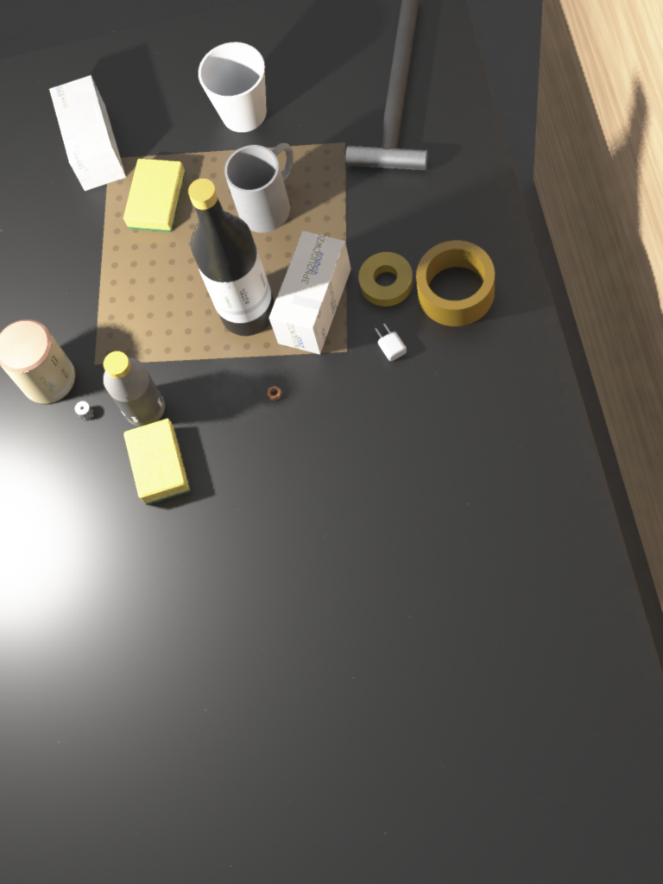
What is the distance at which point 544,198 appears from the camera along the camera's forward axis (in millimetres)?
2499

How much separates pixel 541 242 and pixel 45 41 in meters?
1.180

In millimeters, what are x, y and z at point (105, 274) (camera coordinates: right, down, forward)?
(-311, -230, 1799)

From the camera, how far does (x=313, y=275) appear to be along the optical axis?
167.3cm

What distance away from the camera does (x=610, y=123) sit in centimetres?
181.4

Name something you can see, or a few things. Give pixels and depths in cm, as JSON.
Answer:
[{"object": "mug", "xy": [254, 174], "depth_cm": 178.2}, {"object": "sponge", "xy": [154, 195], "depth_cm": 180.4}]

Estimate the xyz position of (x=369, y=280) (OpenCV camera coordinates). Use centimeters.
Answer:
(5.1, -21.3, 172.8)

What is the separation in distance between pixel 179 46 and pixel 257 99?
211mm

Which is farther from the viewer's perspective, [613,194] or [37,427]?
[613,194]

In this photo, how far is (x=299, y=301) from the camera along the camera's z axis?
166.2 centimetres

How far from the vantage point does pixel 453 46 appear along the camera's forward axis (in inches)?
73.66

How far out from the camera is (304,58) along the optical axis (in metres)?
1.893

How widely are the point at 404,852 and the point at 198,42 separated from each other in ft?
3.862

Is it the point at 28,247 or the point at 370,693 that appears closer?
the point at 370,693

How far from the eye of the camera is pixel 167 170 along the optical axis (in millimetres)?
1817

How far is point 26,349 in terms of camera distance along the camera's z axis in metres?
1.646

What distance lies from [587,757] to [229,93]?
1.034 meters

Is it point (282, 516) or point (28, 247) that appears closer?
point (282, 516)
